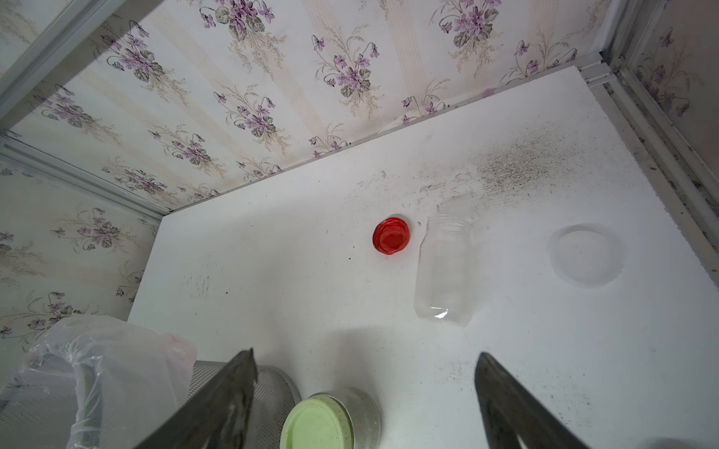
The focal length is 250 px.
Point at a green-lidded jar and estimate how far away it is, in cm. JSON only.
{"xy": [333, 420], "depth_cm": 26.7}
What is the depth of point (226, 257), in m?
0.607
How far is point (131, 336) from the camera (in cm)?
23.8
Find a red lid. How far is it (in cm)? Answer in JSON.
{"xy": [390, 239], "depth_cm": 44.0}
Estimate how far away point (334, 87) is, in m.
0.509
